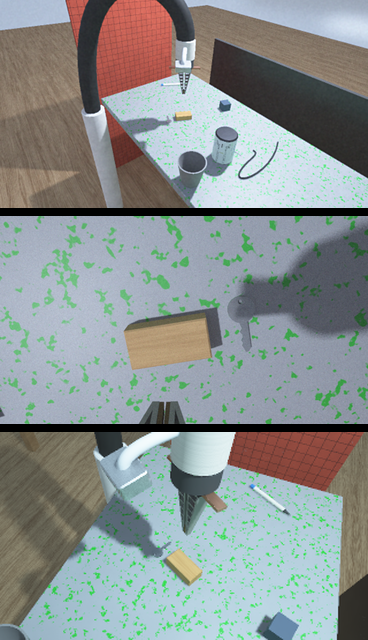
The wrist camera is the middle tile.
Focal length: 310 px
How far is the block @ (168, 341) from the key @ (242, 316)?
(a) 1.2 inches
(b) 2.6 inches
(b)

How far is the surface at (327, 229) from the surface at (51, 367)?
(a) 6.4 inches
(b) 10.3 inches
(b)

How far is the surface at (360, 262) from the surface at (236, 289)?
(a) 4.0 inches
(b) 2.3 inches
(a)

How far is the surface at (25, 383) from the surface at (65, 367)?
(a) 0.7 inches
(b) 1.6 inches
(b)

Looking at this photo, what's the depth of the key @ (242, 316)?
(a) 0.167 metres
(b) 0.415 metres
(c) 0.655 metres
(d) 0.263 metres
(d)

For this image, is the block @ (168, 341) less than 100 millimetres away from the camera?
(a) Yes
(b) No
(b)

